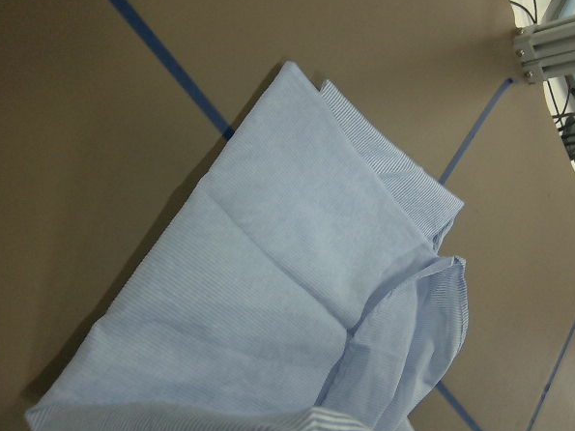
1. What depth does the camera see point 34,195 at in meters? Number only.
0.278
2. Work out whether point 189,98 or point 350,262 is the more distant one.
point 350,262
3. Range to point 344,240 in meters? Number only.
0.415
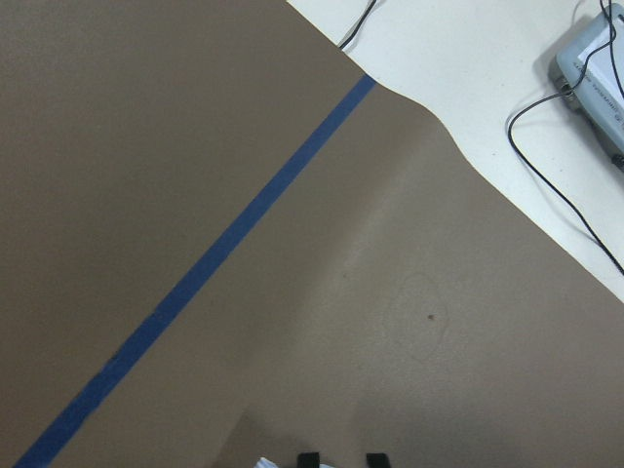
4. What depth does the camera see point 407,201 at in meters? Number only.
0.292
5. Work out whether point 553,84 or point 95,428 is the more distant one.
point 553,84
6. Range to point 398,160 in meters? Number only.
0.299
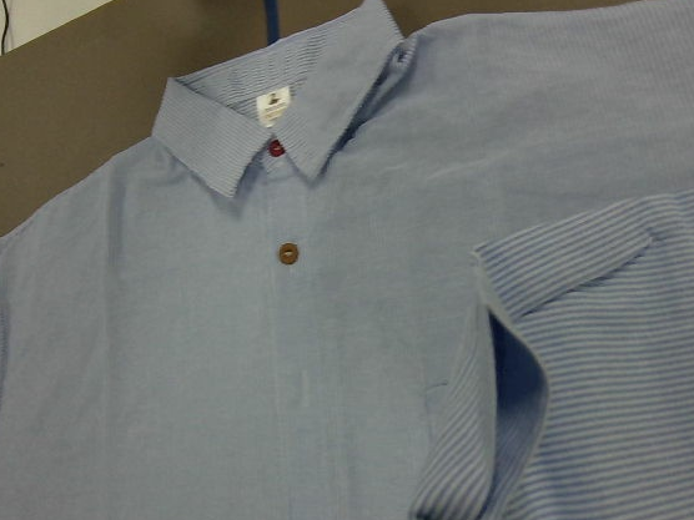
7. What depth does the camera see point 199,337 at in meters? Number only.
0.365
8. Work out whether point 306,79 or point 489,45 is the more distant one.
point 306,79
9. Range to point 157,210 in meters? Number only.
0.408
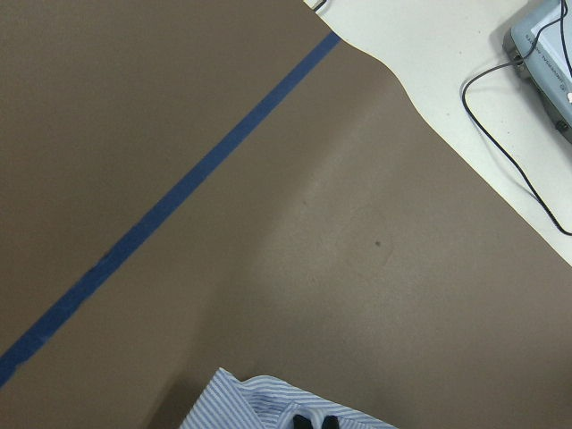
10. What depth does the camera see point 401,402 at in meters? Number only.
0.264
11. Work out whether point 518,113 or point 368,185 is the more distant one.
point 518,113
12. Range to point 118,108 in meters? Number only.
0.245
